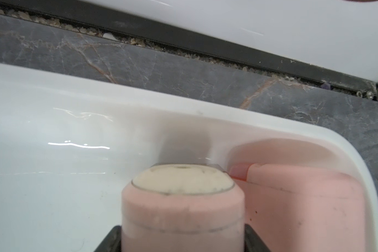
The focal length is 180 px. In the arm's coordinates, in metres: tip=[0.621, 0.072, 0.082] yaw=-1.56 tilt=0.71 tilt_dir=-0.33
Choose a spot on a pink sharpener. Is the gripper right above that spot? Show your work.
Pink sharpener: at (182, 207)
Going straight down, the gripper lands at: (182, 234)
Offset right in the picture: about -0.010 m
Offset up in the picture: about 0.019 m
Picture right, in the arm's axes = (cos(yaw), sin(yaw)) = (cos(-1.56), sin(-1.56)) = (0.011, -1.000)
Picture up, in the arm's axes = (-sin(yaw), cos(yaw)) = (1.000, 0.011)
Move = offset right * picture right + offset up * picture up = -0.010 * (0.011, -1.000) + 0.019 * (1.000, 0.011) = (0.019, 0.010) m
New position = tip + move = (0.621, 0.072) + (0.019, 0.010) = (0.640, 0.082) m
Length of the move = sqrt(0.019^2 + 0.010^2) = 0.021 m
Lined up (within 0.02 m)? 0.021 >= 0.02, so no
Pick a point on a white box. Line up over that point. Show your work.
White box: at (236, 120)
Going straight down, the gripper lands at: (182, 234)
Offset right in the picture: about 0.028 m
Offset up in the picture: about 0.057 m
Picture right, in the arm's axes = (cos(yaw), sin(yaw)) = (cos(-1.56), sin(-1.56)) = (0.011, -1.000)
Picture up, in the arm's axes = (-sin(yaw), cos(yaw)) = (1.000, 0.011)
Move = offset right * picture right + offset up * picture up = 0.028 * (0.011, -1.000) + 0.057 * (1.000, 0.011) = (0.057, -0.027) m
New position = tip + move = (0.621, 0.072) + (0.057, -0.027) = (0.678, 0.045) m
Length of the move = sqrt(0.057^2 + (-0.027)^2) = 0.063 m
Lined up before the move (within 0.02 m)? 0.063 >= 0.02, so no
